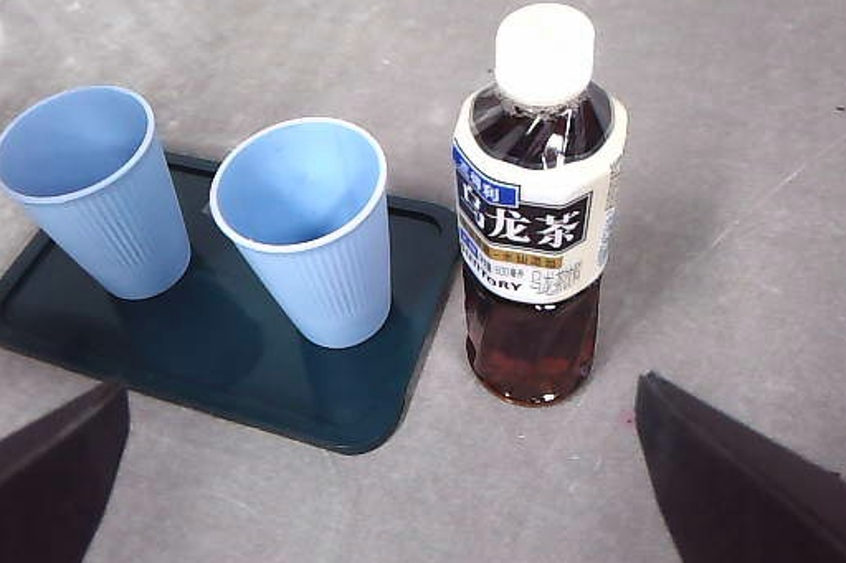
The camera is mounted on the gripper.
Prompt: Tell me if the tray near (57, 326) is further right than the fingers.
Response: No

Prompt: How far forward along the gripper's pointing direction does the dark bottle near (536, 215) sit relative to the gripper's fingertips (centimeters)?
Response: Around 13.5 cm

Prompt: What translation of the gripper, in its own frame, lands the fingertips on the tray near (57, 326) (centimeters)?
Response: Left: 19.0 cm, then down: 14.3 cm, then forward: 28.2 cm

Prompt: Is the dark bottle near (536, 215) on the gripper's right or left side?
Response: Right

